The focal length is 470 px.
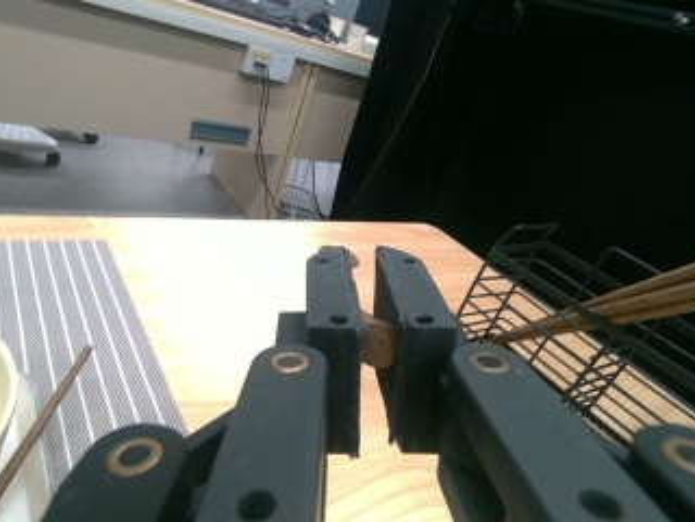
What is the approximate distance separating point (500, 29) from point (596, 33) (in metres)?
0.284

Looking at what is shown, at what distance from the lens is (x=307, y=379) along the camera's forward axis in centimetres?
6.7

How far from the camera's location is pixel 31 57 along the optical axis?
3.781ft

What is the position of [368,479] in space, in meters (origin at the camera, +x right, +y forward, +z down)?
(0.012, 0.288, 0.133)

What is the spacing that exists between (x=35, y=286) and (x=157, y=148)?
7.000 feet

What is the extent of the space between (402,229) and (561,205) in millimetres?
833

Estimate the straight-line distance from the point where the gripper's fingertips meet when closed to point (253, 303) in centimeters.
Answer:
30.2

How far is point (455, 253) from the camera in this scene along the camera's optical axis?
66.9cm

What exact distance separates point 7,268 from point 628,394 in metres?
0.539

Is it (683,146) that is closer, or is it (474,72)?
(683,146)

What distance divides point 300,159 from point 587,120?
1.048 metres

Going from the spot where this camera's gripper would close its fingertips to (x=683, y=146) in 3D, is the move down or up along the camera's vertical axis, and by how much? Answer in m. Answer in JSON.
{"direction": "up", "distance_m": 0.262}

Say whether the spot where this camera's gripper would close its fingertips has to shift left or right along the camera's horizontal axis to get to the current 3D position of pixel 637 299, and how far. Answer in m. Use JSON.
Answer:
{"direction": "right", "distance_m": 0.155}

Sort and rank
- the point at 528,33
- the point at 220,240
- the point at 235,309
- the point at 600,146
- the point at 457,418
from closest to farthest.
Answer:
the point at 457,418, the point at 235,309, the point at 220,240, the point at 600,146, the point at 528,33

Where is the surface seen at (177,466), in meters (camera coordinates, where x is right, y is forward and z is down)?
(-0.020, 0.053, 0.024)

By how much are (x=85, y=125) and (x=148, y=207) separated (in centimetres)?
46.0

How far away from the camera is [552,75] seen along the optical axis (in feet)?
4.407

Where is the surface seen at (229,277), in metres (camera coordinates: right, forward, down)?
(-0.108, 0.422, 0.015)

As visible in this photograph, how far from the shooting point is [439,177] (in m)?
1.680

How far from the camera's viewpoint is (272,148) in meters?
1.696

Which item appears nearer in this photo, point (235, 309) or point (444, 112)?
point (235, 309)

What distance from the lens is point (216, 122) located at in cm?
152.2

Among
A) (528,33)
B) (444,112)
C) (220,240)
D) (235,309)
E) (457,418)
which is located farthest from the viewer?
(444,112)

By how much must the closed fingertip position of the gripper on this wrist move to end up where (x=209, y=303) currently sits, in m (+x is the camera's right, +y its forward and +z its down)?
(-0.115, 0.268, 0.028)

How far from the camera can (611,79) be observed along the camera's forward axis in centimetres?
121.8

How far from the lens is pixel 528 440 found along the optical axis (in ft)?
0.186

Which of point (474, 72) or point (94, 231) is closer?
point (94, 231)
